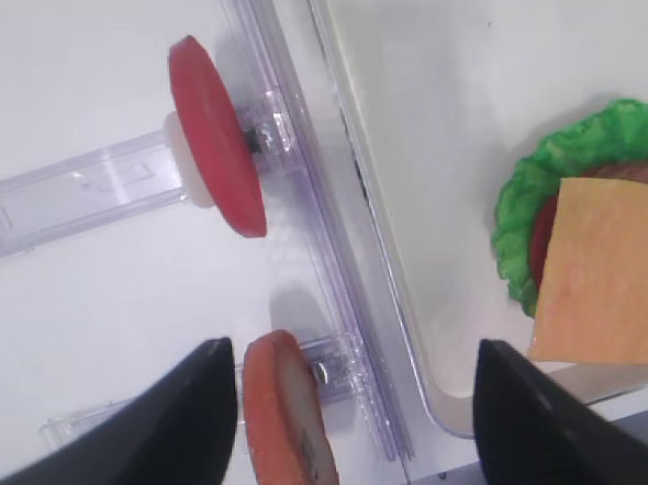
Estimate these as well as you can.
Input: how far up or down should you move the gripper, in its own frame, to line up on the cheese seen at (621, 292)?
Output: down 0.044 metres
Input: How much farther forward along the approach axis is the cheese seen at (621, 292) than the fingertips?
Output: 0.117 metres
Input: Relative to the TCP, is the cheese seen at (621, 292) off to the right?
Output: yes
